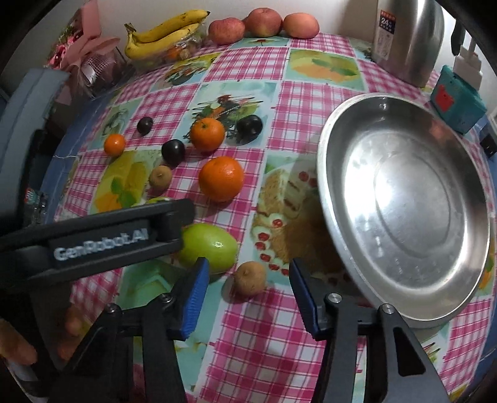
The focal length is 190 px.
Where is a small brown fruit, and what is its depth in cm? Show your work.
Pixel: (249, 276)
Endpoints: (234, 278), (266, 278)
Span in pixels = 266 - 234 = 32 px
True span ≈ 2.3 cm
Distance = focal length × true span / span in pixels = 190 × 2.3 / 32 = 13.7 cm
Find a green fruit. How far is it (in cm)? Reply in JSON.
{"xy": [207, 241], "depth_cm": 13.1}
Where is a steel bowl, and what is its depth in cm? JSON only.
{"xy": [403, 196], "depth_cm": 14.0}
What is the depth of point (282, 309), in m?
0.14
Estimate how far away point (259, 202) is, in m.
0.17
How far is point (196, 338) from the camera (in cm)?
13.5
